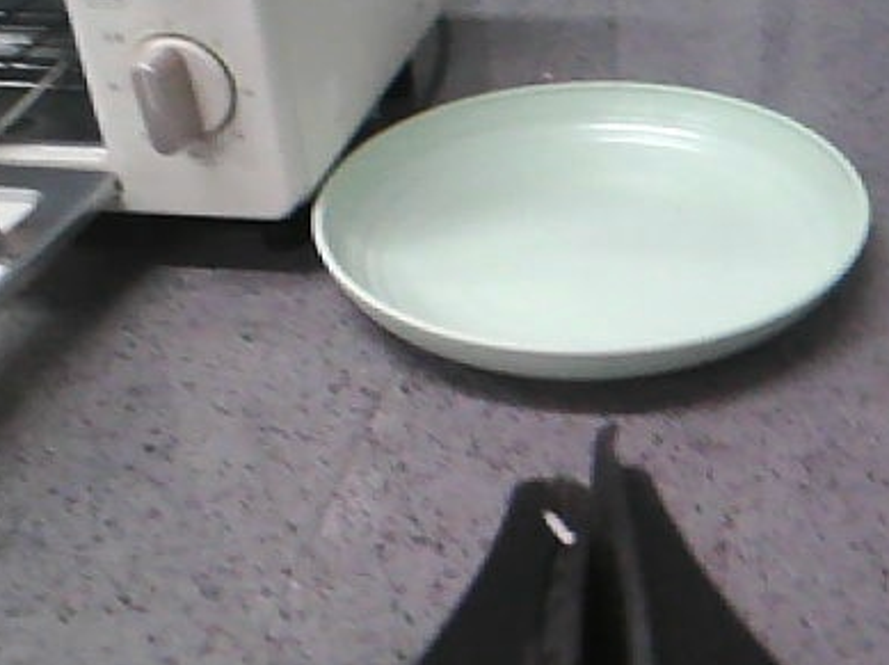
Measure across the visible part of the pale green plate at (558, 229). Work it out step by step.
Physical span ≈ 18.6 cm
Edges: (314, 230), (867, 230)
Span in pixels = 867 - 314 = 553 px
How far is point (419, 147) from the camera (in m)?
0.454
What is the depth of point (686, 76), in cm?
56.0
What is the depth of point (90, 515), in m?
0.314
